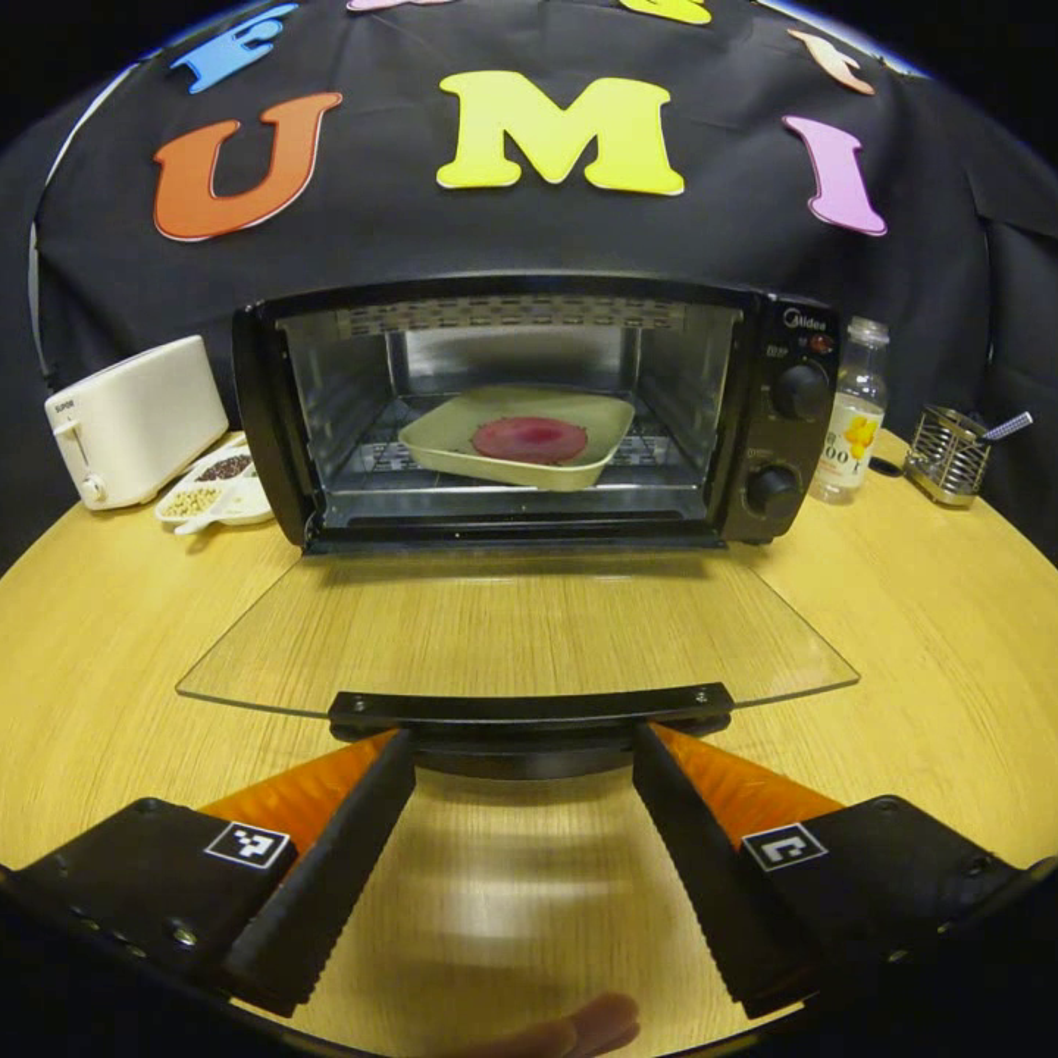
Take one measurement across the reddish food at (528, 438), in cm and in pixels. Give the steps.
True size ≈ 7.6 cm
Edge pixels: (475, 432), (585, 446)
Size in pixels = √((585 - 475)² + (446 - 432)²) = 111 px
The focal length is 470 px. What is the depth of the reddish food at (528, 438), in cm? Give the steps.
Distance from the camera = focal length × true size / size in pixels = 470 × 7.6 / 111 = 32.2 cm
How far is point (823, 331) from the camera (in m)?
0.190
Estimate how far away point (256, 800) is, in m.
0.083
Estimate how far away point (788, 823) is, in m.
0.072
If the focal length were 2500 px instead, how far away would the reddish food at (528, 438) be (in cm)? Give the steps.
Distance from the camera = focal length × true size / size in pixels = 2500 × 7.6 / 111 = 171.2 cm
